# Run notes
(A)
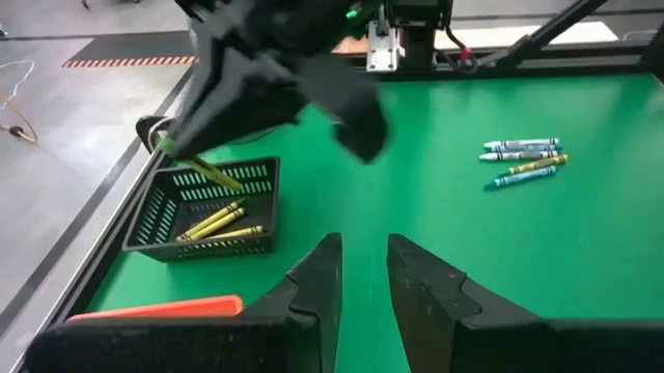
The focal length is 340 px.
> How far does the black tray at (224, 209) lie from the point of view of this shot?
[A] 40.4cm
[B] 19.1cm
[A]
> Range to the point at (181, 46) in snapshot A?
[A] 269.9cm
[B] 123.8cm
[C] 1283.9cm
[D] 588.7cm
[A]
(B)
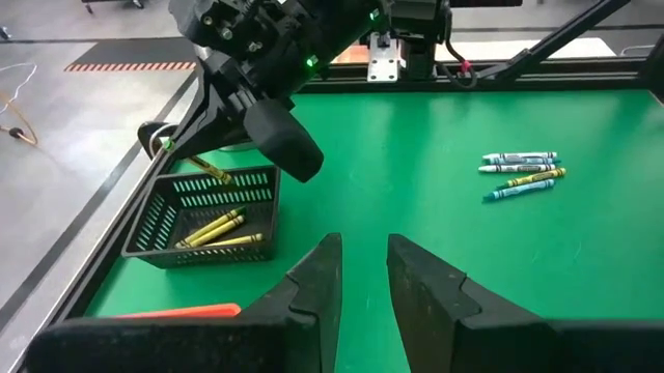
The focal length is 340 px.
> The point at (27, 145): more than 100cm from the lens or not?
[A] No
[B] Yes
[B]
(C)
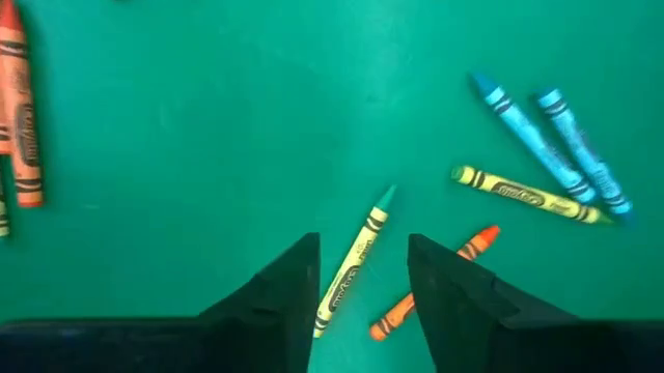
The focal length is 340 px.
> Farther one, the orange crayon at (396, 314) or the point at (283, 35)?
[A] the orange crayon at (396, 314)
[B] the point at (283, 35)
[A]
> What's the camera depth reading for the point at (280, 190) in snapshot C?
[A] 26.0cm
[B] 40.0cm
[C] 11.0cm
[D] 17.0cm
[D]
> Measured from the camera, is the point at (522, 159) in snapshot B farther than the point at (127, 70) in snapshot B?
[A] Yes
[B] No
[B]
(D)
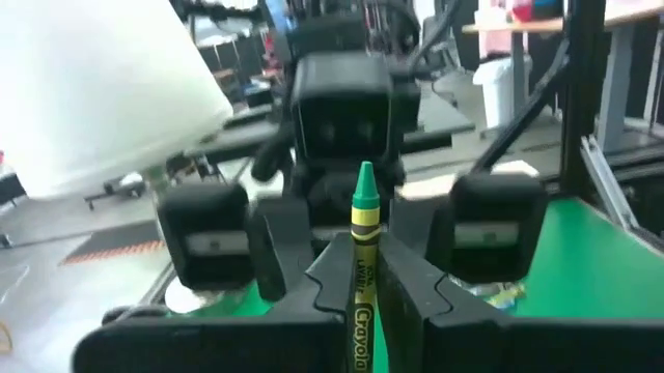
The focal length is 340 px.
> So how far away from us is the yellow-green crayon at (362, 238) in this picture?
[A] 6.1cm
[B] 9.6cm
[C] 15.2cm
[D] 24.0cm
[B]
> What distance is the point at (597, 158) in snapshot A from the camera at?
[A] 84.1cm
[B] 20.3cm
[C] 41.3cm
[C]
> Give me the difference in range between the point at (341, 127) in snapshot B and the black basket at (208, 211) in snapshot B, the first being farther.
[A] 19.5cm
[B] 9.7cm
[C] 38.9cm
[B]
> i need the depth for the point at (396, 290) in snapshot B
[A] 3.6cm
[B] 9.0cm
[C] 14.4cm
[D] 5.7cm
[B]
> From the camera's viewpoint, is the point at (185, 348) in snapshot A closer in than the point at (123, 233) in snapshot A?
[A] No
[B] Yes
[B]
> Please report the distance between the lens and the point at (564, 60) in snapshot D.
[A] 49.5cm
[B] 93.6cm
[A]
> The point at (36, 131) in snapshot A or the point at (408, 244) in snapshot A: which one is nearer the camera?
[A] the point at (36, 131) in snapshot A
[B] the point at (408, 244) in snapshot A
[B]
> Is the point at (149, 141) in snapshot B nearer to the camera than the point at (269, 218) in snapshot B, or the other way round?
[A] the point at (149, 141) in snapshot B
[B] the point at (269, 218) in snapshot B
[B]
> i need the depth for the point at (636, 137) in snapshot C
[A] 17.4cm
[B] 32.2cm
[A]
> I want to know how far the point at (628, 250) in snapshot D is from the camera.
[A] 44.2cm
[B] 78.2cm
[A]
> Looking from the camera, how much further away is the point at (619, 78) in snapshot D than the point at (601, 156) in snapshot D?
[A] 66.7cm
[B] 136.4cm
[B]
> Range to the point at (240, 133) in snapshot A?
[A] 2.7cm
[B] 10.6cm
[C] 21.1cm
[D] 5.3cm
[C]
